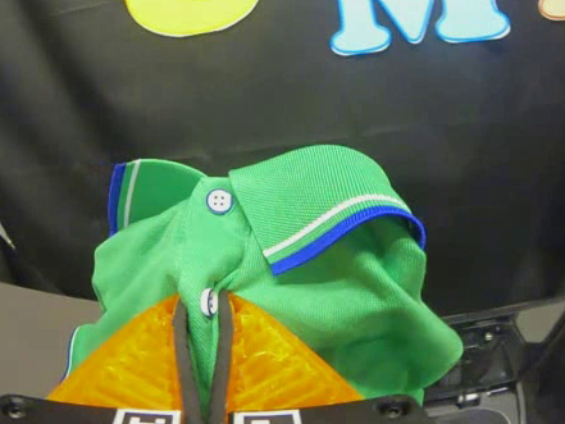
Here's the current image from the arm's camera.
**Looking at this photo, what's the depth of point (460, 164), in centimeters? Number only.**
85.5

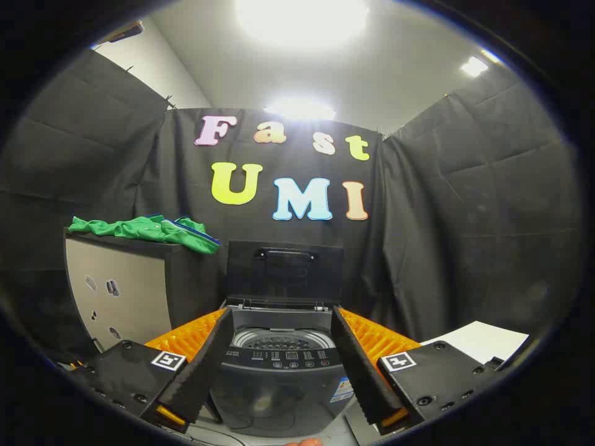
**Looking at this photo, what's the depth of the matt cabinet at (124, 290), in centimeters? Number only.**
22.4

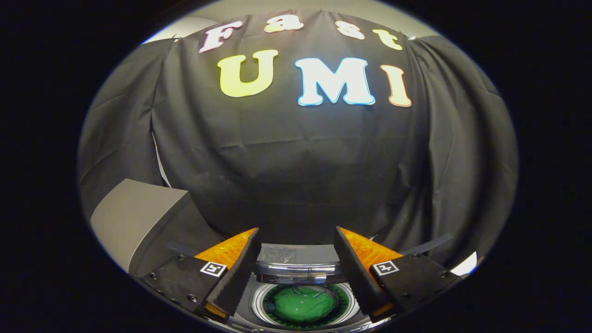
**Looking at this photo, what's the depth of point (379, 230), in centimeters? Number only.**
98.1

